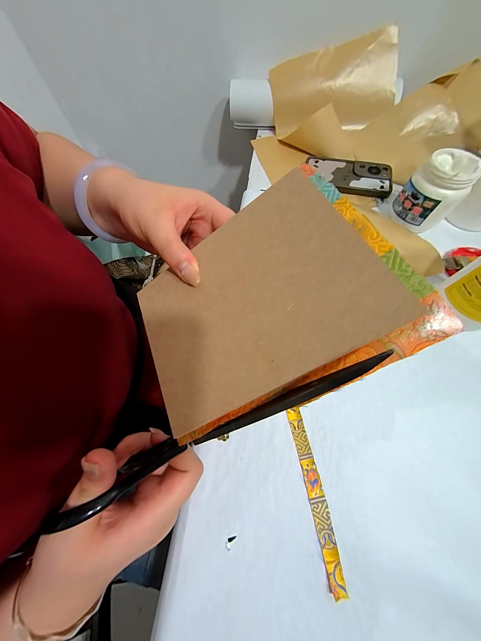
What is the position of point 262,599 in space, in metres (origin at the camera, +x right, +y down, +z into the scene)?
(0.019, 0.249, 0.193)

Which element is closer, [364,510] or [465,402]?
[364,510]

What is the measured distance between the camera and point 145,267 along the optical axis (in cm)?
76.4

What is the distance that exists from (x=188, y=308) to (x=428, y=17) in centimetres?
64.8

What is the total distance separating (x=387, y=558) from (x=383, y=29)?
76.5 cm

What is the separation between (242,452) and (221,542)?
3.01 inches

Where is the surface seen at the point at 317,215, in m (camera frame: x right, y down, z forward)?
(0.049, -0.066, 0.137)

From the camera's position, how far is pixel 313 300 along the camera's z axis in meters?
0.127

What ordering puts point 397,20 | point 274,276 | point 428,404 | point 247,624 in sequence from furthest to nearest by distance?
point 397,20 → point 428,404 → point 247,624 → point 274,276

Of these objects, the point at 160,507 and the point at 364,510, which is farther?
the point at 364,510

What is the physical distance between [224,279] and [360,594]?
0.302 m

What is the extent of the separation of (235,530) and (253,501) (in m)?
0.029

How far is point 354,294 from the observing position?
11.8 centimetres

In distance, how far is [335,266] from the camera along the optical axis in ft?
0.410

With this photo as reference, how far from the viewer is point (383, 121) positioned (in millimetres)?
439

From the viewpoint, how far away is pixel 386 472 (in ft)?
0.745

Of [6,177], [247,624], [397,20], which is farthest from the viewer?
[397,20]

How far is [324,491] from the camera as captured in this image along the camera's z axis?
220 millimetres

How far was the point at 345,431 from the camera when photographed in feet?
0.807

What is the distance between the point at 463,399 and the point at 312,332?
281 millimetres

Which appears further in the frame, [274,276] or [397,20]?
[397,20]

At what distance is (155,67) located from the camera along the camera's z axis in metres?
0.473

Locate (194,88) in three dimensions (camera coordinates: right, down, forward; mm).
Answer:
(-104, -530, 493)
